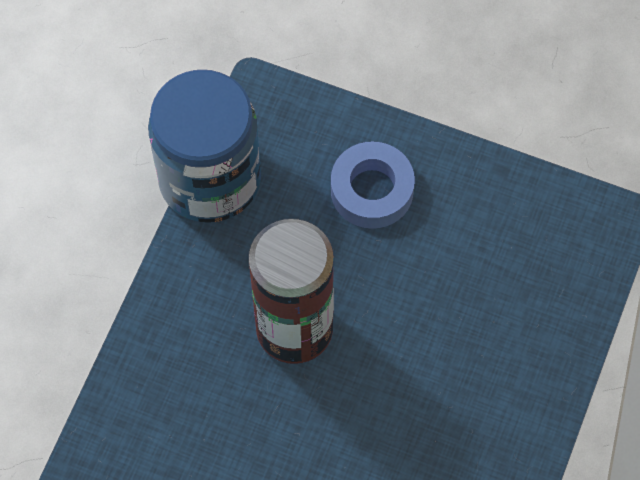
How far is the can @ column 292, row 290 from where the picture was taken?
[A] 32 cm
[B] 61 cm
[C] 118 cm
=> [C] 118 cm
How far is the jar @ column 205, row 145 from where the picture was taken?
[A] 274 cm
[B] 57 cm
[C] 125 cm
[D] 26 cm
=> [C] 125 cm
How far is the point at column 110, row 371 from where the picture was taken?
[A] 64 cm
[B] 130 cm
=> [B] 130 cm
